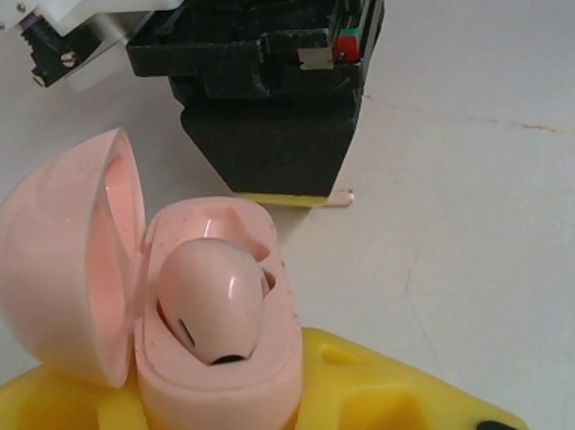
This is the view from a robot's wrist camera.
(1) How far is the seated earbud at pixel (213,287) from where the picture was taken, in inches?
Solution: The camera is 2.6 in from the seated earbud at pixel (213,287).
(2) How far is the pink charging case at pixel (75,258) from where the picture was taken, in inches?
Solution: The camera is 2.4 in from the pink charging case at pixel (75,258).
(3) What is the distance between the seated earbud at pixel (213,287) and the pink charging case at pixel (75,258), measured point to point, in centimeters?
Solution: Roughly 1.6 cm in a straight line.
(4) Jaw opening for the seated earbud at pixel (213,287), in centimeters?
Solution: It's about 1.3 cm across.
